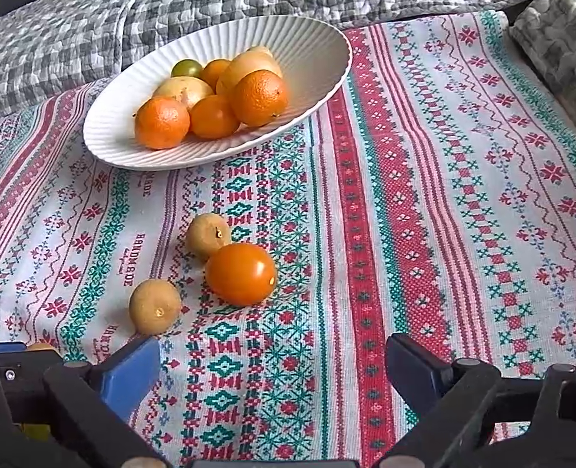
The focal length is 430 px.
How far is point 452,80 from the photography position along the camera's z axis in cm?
30.5

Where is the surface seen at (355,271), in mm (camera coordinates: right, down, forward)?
(33, 18, 215)

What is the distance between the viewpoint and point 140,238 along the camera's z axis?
0.879 feet

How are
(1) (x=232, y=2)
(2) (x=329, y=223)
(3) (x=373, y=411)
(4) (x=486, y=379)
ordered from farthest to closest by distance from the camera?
1. (1) (x=232, y=2)
2. (2) (x=329, y=223)
3. (3) (x=373, y=411)
4. (4) (x=486, y=379)

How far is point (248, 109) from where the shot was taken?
0.266 metres

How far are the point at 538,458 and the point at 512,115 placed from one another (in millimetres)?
273

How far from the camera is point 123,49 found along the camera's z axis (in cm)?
42.8

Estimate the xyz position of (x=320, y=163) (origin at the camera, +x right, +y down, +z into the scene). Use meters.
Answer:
(0.020, -0.042, 0.262)

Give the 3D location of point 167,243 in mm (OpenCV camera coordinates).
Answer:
(-73, 6, 260)

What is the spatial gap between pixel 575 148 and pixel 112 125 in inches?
12.98

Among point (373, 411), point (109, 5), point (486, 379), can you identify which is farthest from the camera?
point (109, 5)

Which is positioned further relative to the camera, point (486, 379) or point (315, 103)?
point (315, 103)

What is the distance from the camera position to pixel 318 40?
1.064ft

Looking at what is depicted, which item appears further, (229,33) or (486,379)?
(229,33)

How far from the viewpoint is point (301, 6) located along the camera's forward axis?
38.7 cm

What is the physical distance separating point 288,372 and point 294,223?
0.090 m

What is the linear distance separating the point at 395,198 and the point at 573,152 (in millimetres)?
123

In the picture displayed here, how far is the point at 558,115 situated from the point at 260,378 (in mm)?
258

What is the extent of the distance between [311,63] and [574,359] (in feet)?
0.874

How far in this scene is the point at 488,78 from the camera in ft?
0.993

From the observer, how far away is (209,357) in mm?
200

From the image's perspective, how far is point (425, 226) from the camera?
22.4cm

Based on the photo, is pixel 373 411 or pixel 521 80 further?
pixel 521 80
